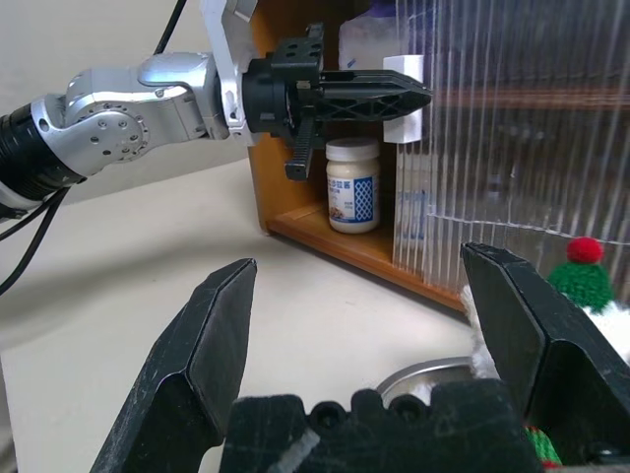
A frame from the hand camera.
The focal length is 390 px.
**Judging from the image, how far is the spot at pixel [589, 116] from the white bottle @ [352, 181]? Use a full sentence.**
distance from the spot at pixel [589, 116] to the white bottle @ [352, 181] is roughly 20.7 centimetres

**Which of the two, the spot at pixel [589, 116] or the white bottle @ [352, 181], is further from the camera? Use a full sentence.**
For the spot at pixel [589, 116] versus the white bottle @ [352, 181], the deeper object is the white bottle @ [352, 181].

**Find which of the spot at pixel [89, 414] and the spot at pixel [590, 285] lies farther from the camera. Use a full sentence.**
From the camera's viewpoint, the farther of the spot at pixel [89, 414] and the spot at pixel [590, 285] is the spot at pixel [89, 414].

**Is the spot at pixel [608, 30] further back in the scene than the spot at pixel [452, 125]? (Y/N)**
N.

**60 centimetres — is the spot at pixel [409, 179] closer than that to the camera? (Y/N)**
Y.

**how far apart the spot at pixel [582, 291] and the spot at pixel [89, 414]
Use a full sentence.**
The Euclidean distance from the spot at pixel [582, 291] to the spot at pixel [89, 414] measures 25.7 centimetres.

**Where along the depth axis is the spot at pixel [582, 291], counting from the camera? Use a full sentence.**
The spot at pixel [582, 291] lies at roughly 15.5 centimetres from the camera.

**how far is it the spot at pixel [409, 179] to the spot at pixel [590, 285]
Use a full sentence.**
Between the spot at pixel [409, 179] and the spot at pixel [590, 285], the distance is 15.1 centimetres.

